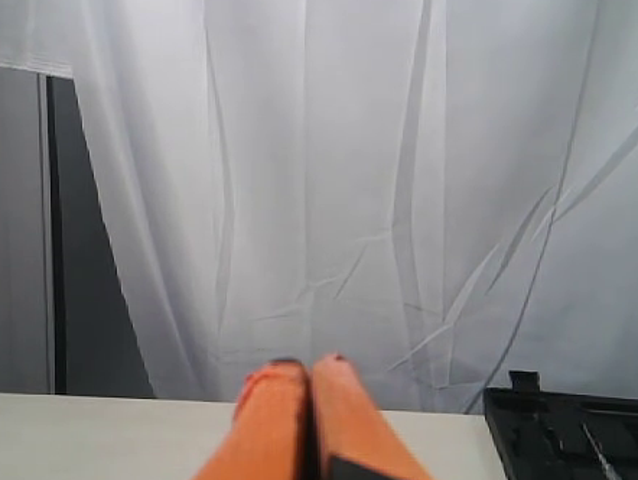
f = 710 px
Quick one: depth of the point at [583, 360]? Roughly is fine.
73cm.
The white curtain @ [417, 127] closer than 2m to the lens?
Yes.
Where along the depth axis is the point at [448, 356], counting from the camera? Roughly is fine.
74cm.
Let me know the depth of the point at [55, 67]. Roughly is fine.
69cm.
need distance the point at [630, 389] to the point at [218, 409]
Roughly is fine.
41cm.
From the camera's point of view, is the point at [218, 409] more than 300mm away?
Yes.
